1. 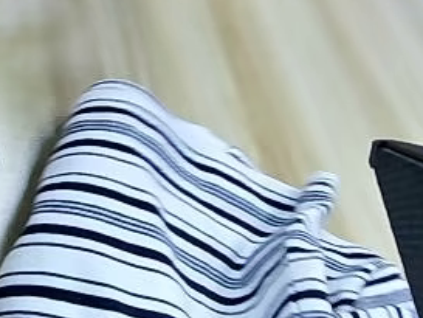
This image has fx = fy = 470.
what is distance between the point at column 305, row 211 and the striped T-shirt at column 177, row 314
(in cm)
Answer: 10.4 centimeters
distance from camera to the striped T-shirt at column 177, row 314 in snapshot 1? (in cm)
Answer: 18.1 centimeters
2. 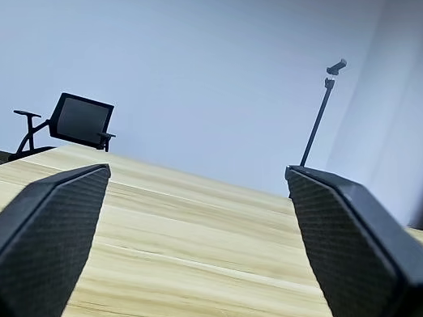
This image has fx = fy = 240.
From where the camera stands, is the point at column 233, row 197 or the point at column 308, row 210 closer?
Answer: the point at column 308, row 210
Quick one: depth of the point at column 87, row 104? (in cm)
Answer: 173.7 centimeters
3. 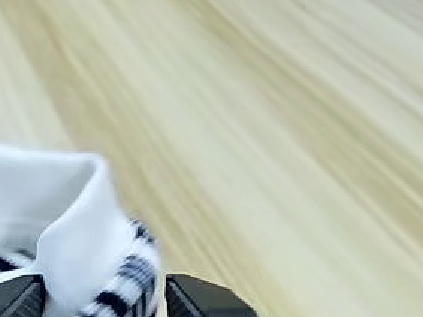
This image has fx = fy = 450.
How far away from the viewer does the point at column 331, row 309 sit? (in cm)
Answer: 21.4 centimeters
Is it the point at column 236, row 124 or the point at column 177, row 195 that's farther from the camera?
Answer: the point at column 236, row 124
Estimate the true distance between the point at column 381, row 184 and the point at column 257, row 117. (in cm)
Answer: 9.1 centimeters
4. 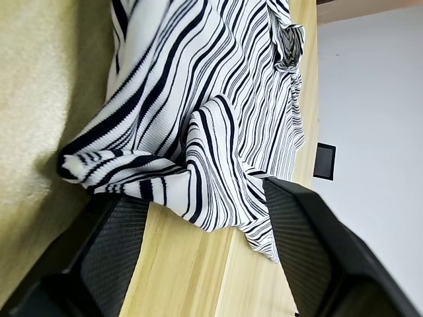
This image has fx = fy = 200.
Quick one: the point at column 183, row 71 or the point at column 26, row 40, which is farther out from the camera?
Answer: the point at column 183, row 71
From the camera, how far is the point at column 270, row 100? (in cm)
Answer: 24.9 centimeters
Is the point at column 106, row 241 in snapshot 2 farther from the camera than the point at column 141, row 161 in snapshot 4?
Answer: yes
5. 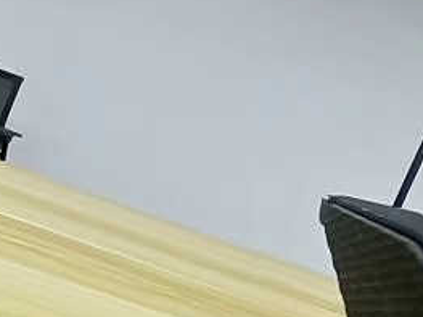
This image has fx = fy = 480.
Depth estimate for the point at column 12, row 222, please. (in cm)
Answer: 57.9 centimeters
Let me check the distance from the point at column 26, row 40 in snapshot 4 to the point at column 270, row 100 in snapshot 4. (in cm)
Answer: 23.5 centimeters
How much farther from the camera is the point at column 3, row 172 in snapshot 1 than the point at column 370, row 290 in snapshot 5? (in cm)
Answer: 9.5 centimeters
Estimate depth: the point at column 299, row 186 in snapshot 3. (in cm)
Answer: 29.0 centimeters
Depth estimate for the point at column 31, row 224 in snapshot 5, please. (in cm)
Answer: 59.8 centimeters
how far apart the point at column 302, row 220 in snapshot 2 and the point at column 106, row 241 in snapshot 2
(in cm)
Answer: 34.4 centimeters
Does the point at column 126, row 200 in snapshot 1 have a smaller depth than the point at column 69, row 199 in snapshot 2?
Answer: no
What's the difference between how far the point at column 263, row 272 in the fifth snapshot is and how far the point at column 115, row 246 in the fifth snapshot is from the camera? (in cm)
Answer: 15.1 centimeters
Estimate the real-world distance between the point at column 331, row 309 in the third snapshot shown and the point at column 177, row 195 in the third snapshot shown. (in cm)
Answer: 9.5 centimeters
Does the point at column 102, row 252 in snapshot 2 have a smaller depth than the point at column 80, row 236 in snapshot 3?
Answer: no
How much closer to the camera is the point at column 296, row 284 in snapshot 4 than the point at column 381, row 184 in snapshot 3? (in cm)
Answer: 24.4 centimeters
